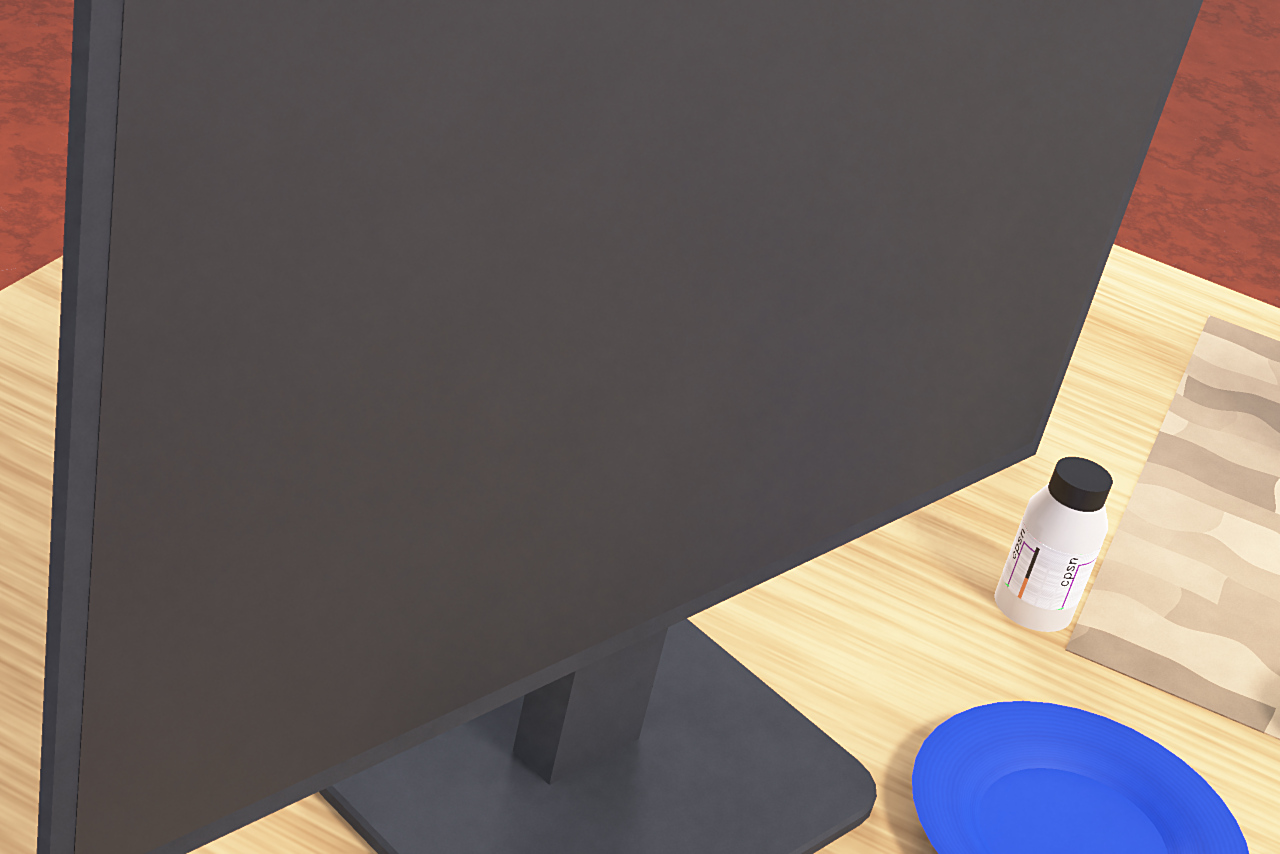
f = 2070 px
> Quick one: depth of the bottle near (1056, 547)? (in cm) Tell me briefly.
105.6 centimeters or so.
> What's the camera depth reading for point (443, 851)? (in cm) Tell me briefly.
Estimated at 86.3 centimeters.
> Ranking point (755, 278) and point (688, 701) by distance from the camera, which comes out farther? Answer in a sentence.
Point (688, 701) is further.
> Taking depth into account, what's the distance between the bottle near (1056, 547) and point (792, 554)? (in cm) Tell me briefly.
Close to 19.2 centimeters.
> How far is point (755, 278) to point (263, 161)? (in cm) Tell me briefly.
Approximately 25.6 centimeters.
> Estimate the camera's range to point (286, 814). (in cm) Tell me briefly.
Depth: 87.7 centimeters.
